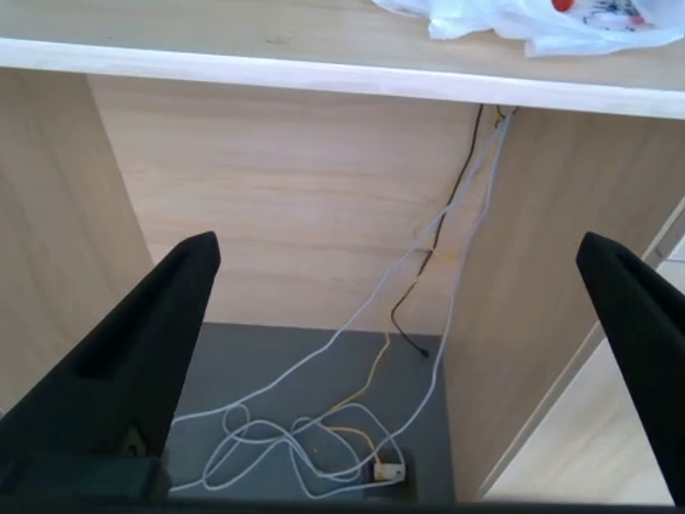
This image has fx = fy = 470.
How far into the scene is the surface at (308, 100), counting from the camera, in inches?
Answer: 31.6
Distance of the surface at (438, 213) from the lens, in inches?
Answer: 37.4
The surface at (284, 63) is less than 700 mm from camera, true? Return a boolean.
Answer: True
